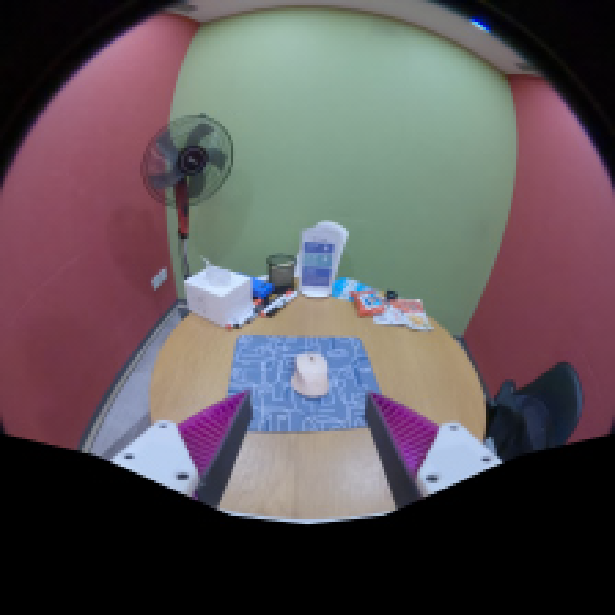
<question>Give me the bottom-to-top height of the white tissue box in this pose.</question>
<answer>3.6 inches.</answer>
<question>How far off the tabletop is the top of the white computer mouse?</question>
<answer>1.8 inches.</answer>
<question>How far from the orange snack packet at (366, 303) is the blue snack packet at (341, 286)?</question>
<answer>5.5 inches.</answer>
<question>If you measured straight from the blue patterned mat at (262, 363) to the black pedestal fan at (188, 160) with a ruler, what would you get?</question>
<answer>34.4 inches.</answer>
